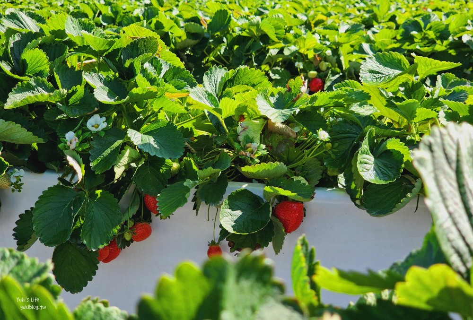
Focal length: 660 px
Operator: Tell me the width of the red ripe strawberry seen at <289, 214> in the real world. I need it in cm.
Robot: 3.6 centimetres
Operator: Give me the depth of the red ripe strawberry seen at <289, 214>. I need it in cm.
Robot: 78.2 centimetres
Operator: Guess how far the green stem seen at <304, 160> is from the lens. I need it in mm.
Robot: 824 millimetres
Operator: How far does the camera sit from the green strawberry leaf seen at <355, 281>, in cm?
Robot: 45.6 centimetres
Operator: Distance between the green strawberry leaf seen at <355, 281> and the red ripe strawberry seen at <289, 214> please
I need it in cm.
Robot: 32.7 centimetres
